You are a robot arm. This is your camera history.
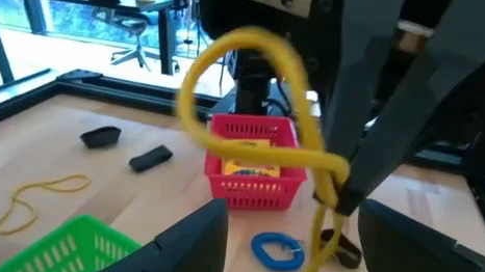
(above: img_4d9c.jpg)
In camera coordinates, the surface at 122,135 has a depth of 0.5 meters.
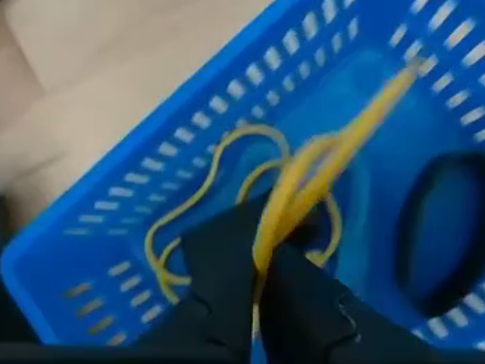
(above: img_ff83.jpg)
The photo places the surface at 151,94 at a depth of 0.2 meters.
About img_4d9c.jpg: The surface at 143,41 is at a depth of 3.1 meters.
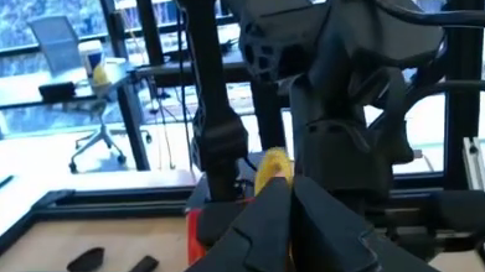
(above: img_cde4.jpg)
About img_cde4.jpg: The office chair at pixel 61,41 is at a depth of 3.0 meters.
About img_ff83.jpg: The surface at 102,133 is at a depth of 0.2 meters.
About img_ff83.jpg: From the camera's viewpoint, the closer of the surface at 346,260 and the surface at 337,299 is the surface at 337,299.
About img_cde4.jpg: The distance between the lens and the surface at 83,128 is 3.5 meters.
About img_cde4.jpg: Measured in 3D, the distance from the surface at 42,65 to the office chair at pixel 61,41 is 0.5 meters.
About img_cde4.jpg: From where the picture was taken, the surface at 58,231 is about 0.7 meters away.
